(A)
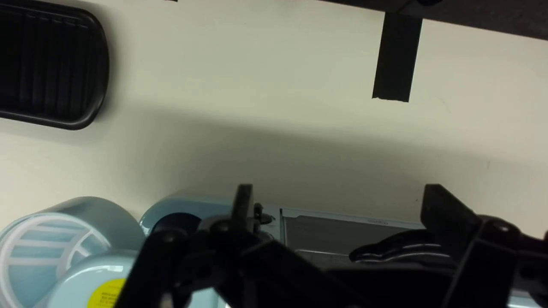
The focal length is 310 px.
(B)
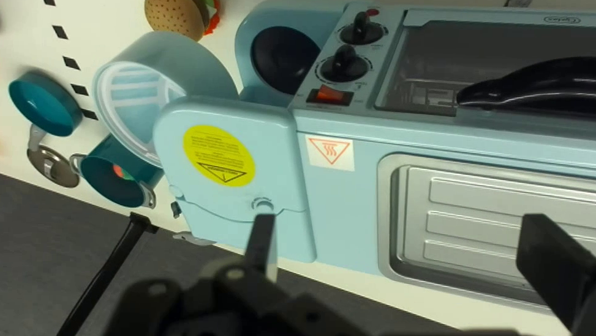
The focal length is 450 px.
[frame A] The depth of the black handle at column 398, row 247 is 26.5 cm.
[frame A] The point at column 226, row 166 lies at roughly 44.6 cm from the camera.
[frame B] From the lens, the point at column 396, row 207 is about 32.1 cm away.
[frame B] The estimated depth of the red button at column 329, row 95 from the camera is 30.2 cm.
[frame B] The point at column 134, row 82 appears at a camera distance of 36.6 cm.
